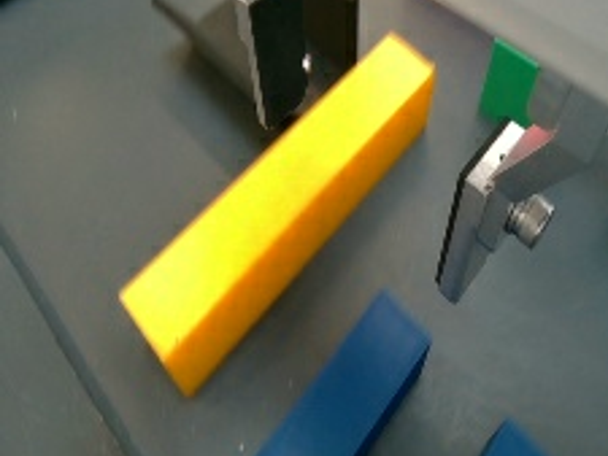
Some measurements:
Input: To back away from the long yellow bar, should the gripper move toward the left or right side of the image?
Output: right
Input: To centre the long yellow bar in the photo, should the camera be panned left or right?
Output: left
